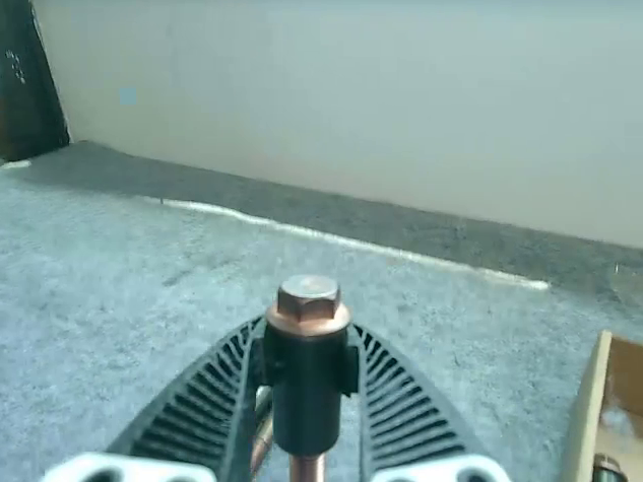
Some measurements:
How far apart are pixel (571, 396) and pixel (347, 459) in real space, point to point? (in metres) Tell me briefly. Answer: The Euclidean distance from pixel (571, 396) to pixel (347, 459) measures 0.139 m.
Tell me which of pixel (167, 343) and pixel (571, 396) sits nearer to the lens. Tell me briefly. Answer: In the depth comparison of pixel (167, 343) and pixel (571, 396), the closer one is pixel (571, 396).
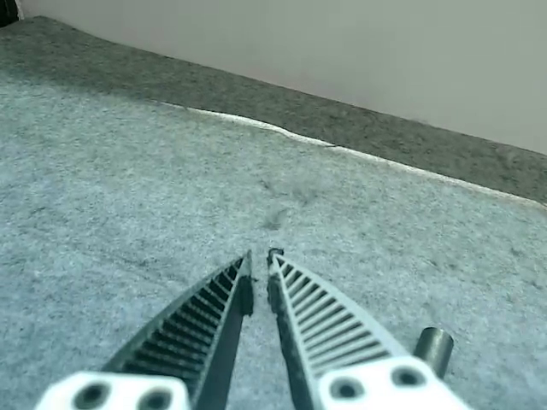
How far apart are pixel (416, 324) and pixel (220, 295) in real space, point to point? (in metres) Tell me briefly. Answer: The Euclidean distance from pixel (416, 324) to pixel (220, 295) measures 0.170 m.
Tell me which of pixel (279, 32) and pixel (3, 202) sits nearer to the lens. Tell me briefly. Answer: In the depth comparison of pixel (279, 32) and pixel (3, 202), the closer one is pixel (3, 202).
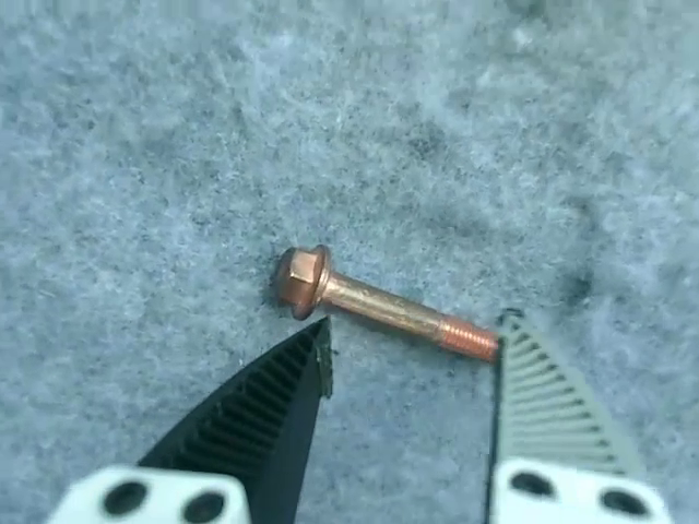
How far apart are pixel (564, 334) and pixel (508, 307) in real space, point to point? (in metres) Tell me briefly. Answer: The Euclidean distance from pixel (564, 334) to pixel (508, 307) measures 0.021 m.
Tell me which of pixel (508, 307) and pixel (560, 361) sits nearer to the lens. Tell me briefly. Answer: In the depth comparison of pixel (508, 307) and pixel (560, 361), the closer one is pixel (560, 361).
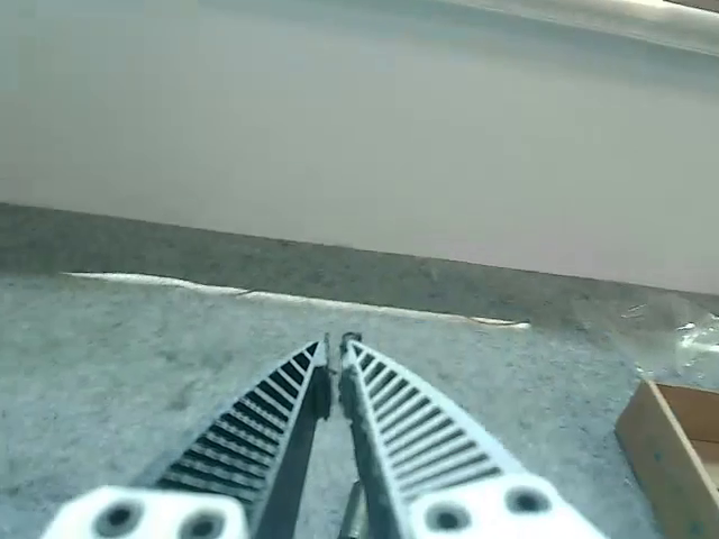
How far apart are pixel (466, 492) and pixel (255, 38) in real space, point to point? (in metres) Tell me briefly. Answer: The Euclidean distance from pixel (466, 492) to pixel (255, 38) measures 0.423 m.
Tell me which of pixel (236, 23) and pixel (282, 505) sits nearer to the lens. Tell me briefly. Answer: In the depth comparison of pixel (236, 23) and pixel (282, 505), the closer one is pixel (282, 505).
